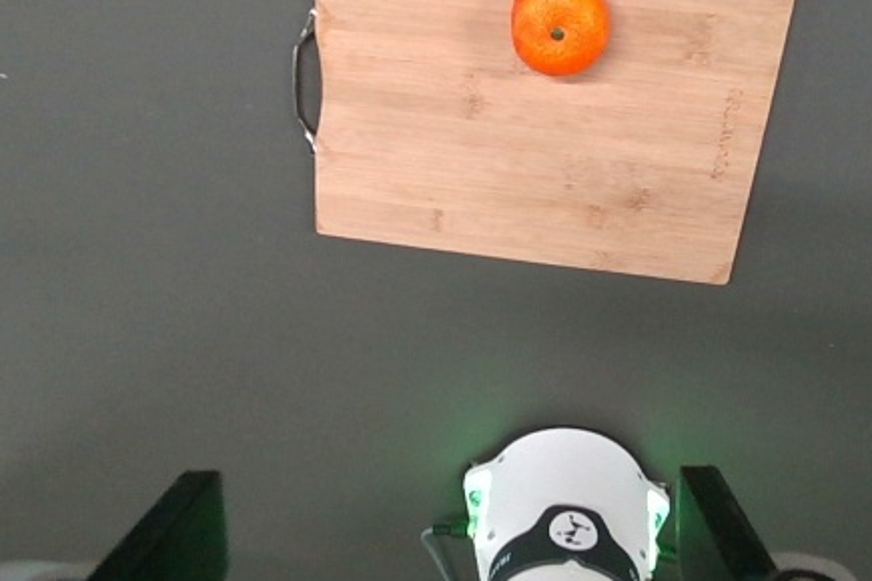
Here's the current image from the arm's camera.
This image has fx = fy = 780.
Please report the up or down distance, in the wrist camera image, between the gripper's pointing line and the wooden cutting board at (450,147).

8.3cm up.

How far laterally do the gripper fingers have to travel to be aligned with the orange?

4.7cm to the right.

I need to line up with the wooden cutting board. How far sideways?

3.0cm to the left.

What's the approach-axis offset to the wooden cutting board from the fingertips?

43.1cm.

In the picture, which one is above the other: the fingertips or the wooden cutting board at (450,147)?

The wooden cutting board at (450,147).

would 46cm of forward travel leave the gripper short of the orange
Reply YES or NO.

NO.

